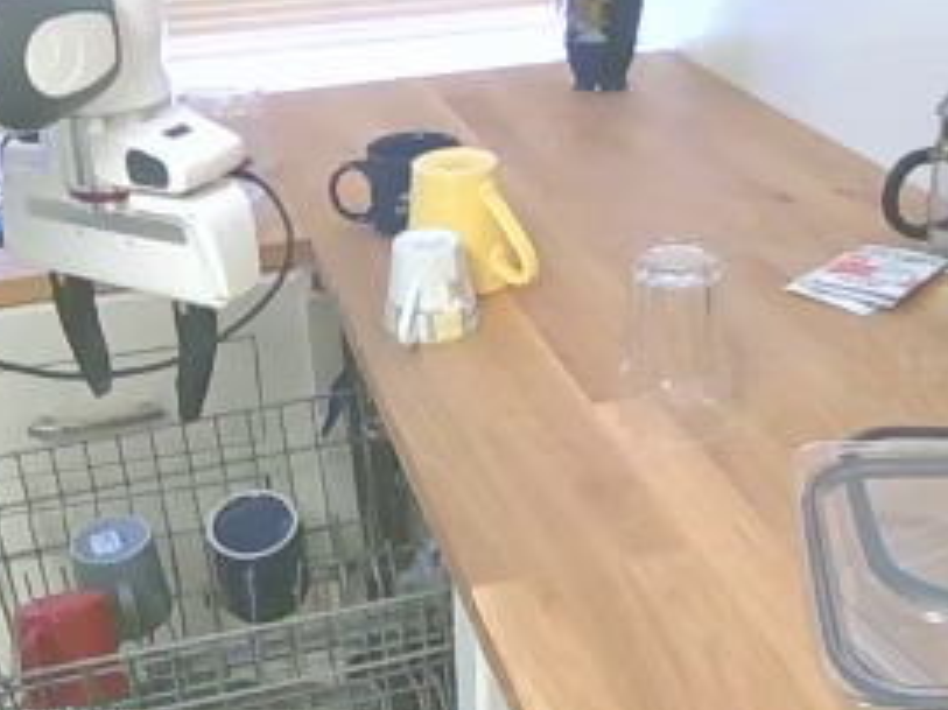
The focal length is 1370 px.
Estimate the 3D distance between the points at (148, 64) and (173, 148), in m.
0.06
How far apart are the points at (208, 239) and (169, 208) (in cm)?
3.2
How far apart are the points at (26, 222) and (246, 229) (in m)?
0.17
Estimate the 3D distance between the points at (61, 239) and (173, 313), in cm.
9.5
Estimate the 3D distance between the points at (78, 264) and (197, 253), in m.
0.11
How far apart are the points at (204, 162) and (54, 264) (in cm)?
16.3
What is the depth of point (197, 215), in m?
0.83
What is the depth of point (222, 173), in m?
0.85
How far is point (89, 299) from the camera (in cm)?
95.1
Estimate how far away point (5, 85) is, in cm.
74.0
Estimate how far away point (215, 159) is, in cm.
84.2
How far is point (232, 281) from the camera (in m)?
0.85
